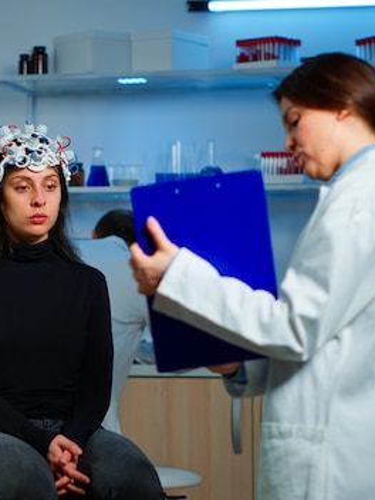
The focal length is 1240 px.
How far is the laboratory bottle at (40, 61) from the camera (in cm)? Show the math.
Edges: (39, 45), (39, 74)
True size ≈ 11.4 cm
Apparent size = 74 - 45 = 29 px
Depth = focal length × true size / apparent size = 1240 × 11.4 / 29 = 487.4 cm
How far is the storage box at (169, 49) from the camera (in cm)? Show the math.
Edges: (131, 51), (208, 50)
True size ≈ 29.3 cm
Apparent size = √((208 - 131)² + (51 - 50)²) = 77 px
Depth = focal length × true size / apparent size = 1240 × 29.3 / 77 = 471.8 cm
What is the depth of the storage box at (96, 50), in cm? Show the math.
Edges: (53, 52), (131, 51)
True size ≈ 29.6 cm
Apparent size = √((131 - 53)² + (52 - 51)²) = 78 px
Depth = focal length × true size / apparent size = 1240 × 29.6 / 78 = 470.6 cm
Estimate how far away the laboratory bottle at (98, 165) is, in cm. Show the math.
Edges: (98, 147), (98, 187)
True size ≈ 15.4 cm
Apparent size = 187 - 147 = 40 px
Depth = focal length × true size / apparent size = 1240 × 15.4 / 40 = 477.4 cm
